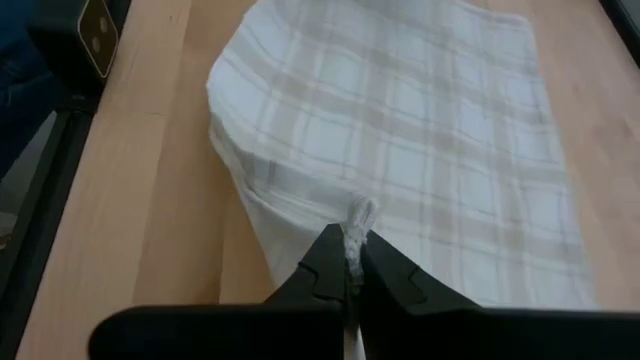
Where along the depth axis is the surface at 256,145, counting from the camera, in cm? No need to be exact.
Around 23 centimetres
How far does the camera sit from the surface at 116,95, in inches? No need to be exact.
Around 9 inches
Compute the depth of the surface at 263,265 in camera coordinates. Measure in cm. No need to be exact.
Around 21 centimetres
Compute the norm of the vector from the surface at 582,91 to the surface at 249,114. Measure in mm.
Around 458 millimetres
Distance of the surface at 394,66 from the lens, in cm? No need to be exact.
Around 32 centimetres
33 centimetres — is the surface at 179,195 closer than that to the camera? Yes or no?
Yes
